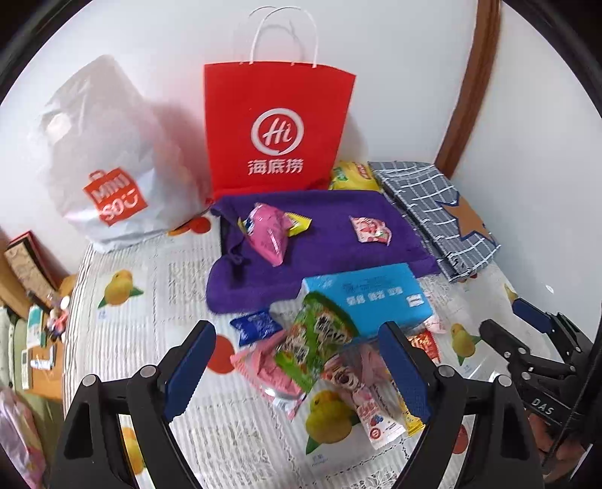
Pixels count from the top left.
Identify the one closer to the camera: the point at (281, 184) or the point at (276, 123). The point at (276, 123) is closest.
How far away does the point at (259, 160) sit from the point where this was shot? Looks like 36.3 centimeters.
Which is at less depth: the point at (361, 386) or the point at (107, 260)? Looks like the point at (361, 386).
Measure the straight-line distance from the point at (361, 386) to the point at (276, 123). About 38.2 centimeters apart.
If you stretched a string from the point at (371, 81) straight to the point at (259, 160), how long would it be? Approximately 32.8 centimeters.
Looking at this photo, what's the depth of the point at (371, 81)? 38.3 centimeters or so.
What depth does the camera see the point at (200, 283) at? The point at (200, 283) sits about 31.2 centimeters away.
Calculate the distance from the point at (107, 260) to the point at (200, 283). About 20.0 centimeters apart.
